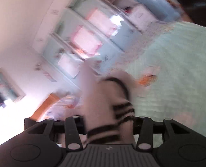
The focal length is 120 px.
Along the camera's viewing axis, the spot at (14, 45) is 2218 millimetres out.
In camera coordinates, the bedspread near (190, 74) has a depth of 177 millimetres.
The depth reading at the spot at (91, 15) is 2012 millimetres.
